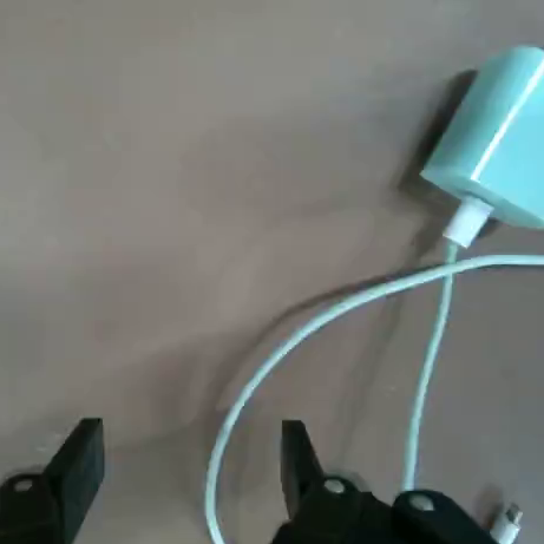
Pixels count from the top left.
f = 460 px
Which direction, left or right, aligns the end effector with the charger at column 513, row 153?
Right
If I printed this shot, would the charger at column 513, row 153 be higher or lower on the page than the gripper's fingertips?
Higher
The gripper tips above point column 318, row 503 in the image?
Yes
